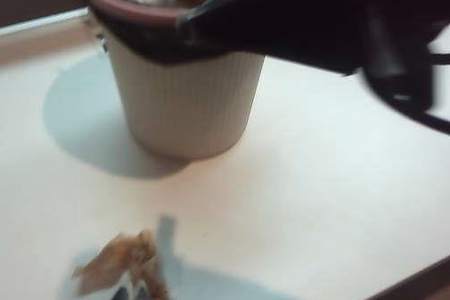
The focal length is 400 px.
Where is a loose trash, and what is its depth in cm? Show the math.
Location: (121, 260)
Endpoints: (77, 290), (161, 269)
Size in the image = √((161 − 77)² + (290 − 269)²) = 87 px
Actual size ≈ 10.0 cm
Distance = focal length × actual size / size in the image = 400 × 10.0 / 87 = 46.0 cm
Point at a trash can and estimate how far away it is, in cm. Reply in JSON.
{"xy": [183, 104], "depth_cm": 47.9}
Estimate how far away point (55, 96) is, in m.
0.680
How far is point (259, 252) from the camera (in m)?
0.488
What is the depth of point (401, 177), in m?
0.553
